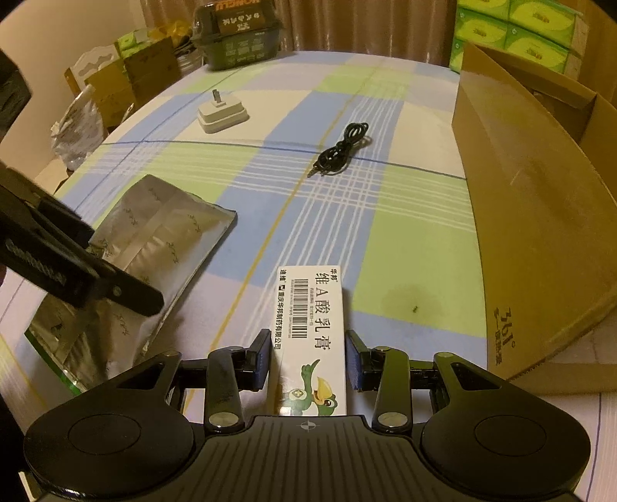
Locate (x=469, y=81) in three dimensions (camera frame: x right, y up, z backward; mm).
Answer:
(171, 197, -223)

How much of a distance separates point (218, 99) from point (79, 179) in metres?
0.256

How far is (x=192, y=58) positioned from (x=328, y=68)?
45.35 inches

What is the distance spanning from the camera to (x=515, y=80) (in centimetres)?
12.0

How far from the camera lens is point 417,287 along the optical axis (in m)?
0.193

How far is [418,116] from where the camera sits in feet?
1.107

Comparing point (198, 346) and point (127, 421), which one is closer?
point (127, 421)

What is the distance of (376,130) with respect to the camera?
1.039 feet

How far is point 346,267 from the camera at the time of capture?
0.680 feet

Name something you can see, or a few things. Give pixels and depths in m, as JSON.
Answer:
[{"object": "white printed carton", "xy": [312, 328], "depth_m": 0.135}, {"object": "counter", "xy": [405, 239], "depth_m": 0.218}]

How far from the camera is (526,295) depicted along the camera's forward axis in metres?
0.120

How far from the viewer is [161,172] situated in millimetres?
305

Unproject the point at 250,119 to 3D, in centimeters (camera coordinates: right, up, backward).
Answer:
(-7.8, 20.5, -35.8)

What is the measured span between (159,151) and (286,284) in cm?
31.7

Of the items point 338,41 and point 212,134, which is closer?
point 212,134

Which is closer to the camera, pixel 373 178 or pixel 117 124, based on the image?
pixel 373 178

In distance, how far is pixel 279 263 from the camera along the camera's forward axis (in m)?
0.213

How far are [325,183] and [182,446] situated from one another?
0.250m
